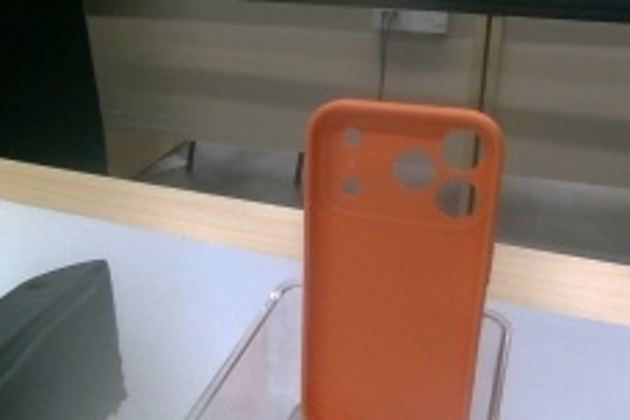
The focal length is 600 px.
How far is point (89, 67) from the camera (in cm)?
133.4
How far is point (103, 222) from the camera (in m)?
0.46
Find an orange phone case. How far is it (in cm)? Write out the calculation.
Location: (404, 161)
Edge pixels: (304, 273), (486, 289)
Size in pixels = sqrt((486 - 304)**2 + (289 - 273)**2) = 183 px
Physical size ~ 7.5 cm
Distance from the camera = focal length * physical size / size in pixels = 600 * 7.5 / 183 = 24.6 cm
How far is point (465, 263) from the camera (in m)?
0.24
